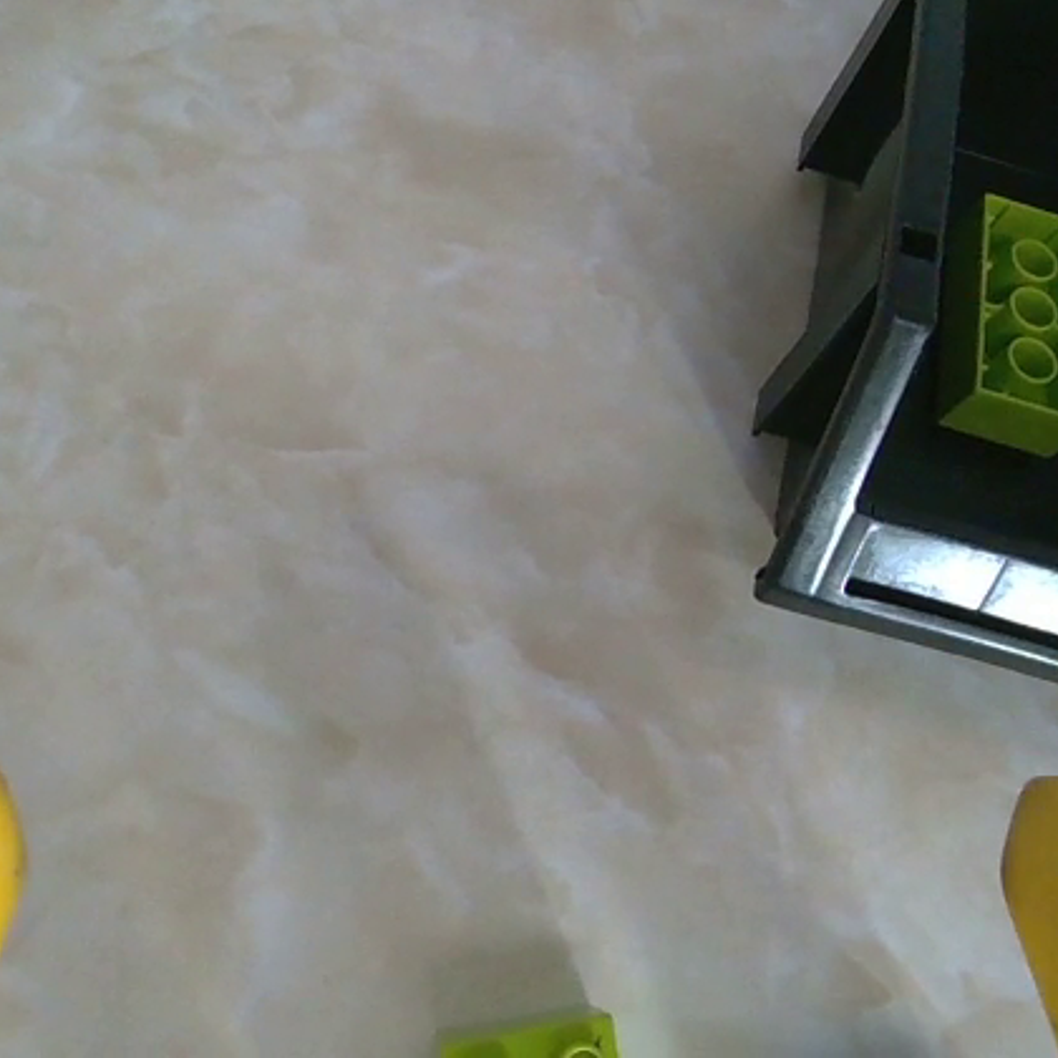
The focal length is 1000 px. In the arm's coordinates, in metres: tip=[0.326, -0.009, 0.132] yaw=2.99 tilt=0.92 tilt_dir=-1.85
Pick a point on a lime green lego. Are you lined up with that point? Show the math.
Lime green lego: at (1021, 290)
Going straight down, the gripper lands at: (408, 888)
Offset right in the image ≈ 0.147 m
Offset up in the image ≈ 0.142 m
Image right, in the arm's axes = (cos(yaw), sin(yaw)) = (cos(2.99), sin(2.99)) = (-0.989, 0.151)
Image up, in the arm's axes = (-sin(yaw), cos(yaw)) = (-0.151, -0.989)
Move = offset right · image right + offset up · image up = 0.147 · (-0.989, 0.151) + 0.142 · (-0.151, -0.989) = (-0.167, -0.118) m
Goal = tip + move = (0.326, -0.009) + (-0.167, -0.118) = (0.159, -0.127) m
Length of the move = √((-0.167)² + (-0.118)²) = 0.204 m
Lined up (within 0.02 m)? 0.204 ≥ 0.02, so no
